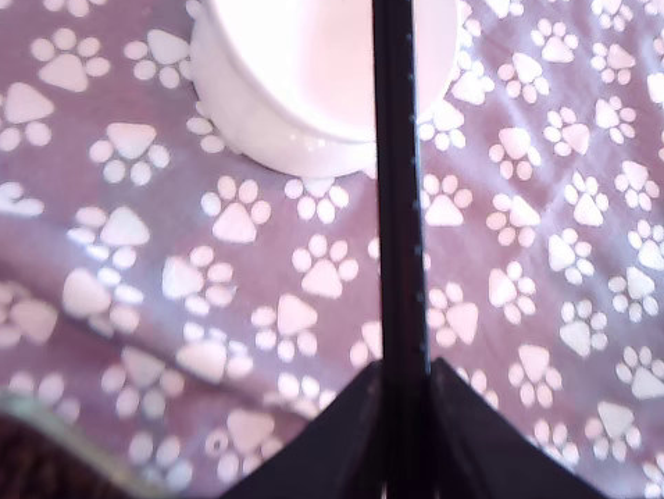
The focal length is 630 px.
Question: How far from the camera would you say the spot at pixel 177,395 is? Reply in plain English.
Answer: From the lens, the spot at pixel 177,395 is about 28.1 centimeters away.

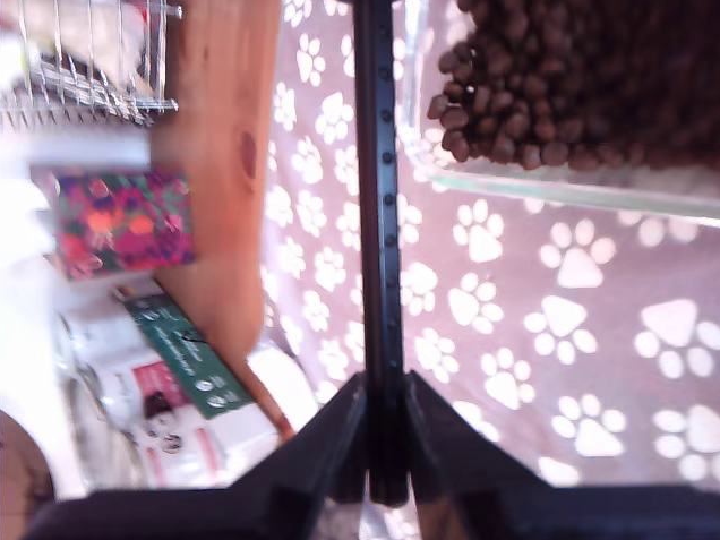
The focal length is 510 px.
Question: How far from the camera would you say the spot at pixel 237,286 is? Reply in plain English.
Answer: From the lens, the spot at pixel 237,286 is about 49.5 centimeters away.

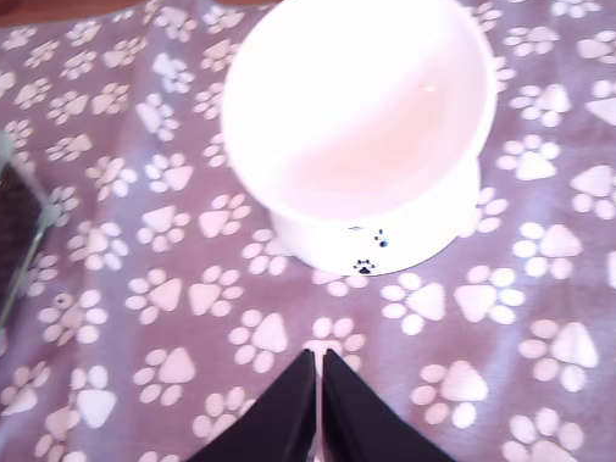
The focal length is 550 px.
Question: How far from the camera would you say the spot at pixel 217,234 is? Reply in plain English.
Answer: From the lens, the spot at pixel 217,234 is about 33.0 centimeters away.

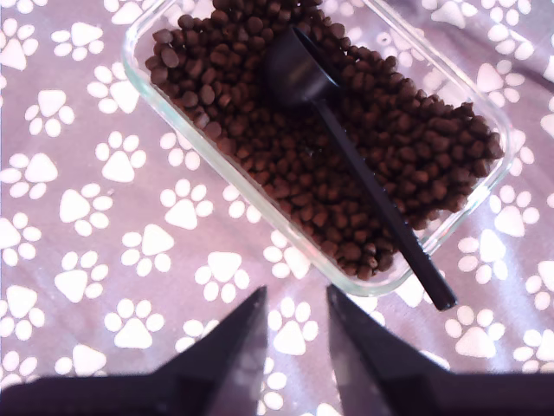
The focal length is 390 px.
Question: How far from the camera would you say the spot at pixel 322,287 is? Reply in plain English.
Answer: From the lens, the spot at pixel 322,287 is about 24.5 centimeters away.

